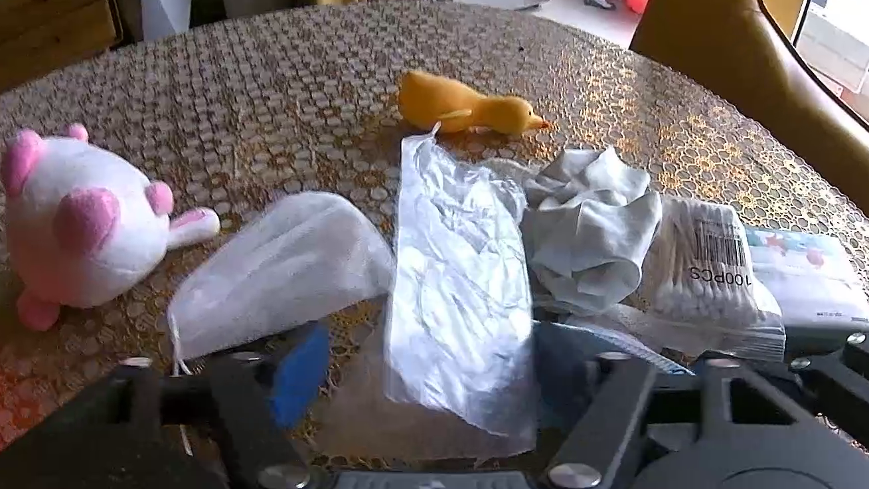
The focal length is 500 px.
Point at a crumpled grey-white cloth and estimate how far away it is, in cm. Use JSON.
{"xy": [593, 221], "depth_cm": 22.3}
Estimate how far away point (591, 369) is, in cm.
9.9
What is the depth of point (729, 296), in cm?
20.8
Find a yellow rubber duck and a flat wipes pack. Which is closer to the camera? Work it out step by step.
Yellow rubber duck: at (469, 108), depth: about 34.4 cm
Flat wipes pack: at (806, 274), depth: about 23.4 cm
Depths: 23.4 < 34.4
Closer: flat wipes pack
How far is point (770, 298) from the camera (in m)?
0.21
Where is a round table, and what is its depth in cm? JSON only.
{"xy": [275, 81], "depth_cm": 41.5}
